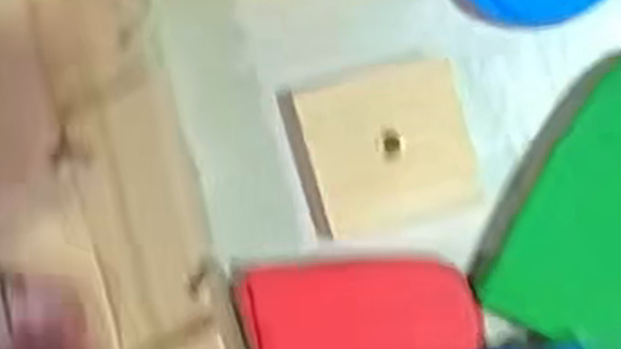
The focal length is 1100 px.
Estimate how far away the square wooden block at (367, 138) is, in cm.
34.6
